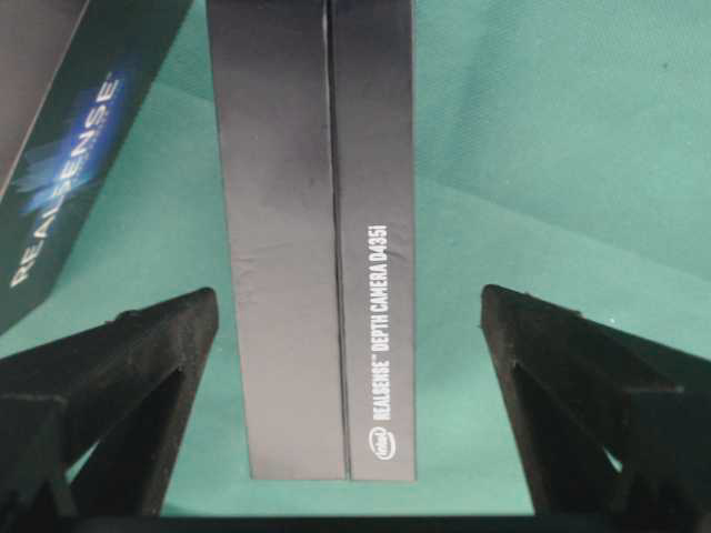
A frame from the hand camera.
> How far is the point at (92, 498) from where the picture was taken? Answer in a sentence.
The distance from the camera to the point at (92, 498) comes out to 118 millimeters.
> For this image, determine the depth of the point at (521, 426). Answer in a sentence.
The point at (521, 426) sits 136 millimeters from the camera.
> How far away from the viewer does the point at (269, 307) sit? Answer in a sentence.
The point at (269, 307) has a depth from the camera of 209 millimeters.
> Estimate the distance between the camera and the point at (500, 29). Answer in a sentence.
From the look of it, the point at (500, 29) is 264 millimeters from the camera.
> Tell me the distance from the camera to the point at (519, 223). Answer in a sentence.
The point at (519, 223) is at a depth of 288 millimeters.
> Checking: how far is the point at (168, 228) from my camera right now? Answer in a sentence.
The camera is separated from the point at (168, 228) by 297 millimeters.
> At what distance from the camera does the point at (612, 139) appear? Answer in a sentence.
The distance from the camera to the point at (612, 139) comes out to 275 millimeters.
> Roughly how far is the point at (521, 426) from the point at (92, 498) in the actual scene? Answer in a sentence.
Measured point to point, the point at (521, 426) and the point at (92, 498) are 77 millimeters apart.
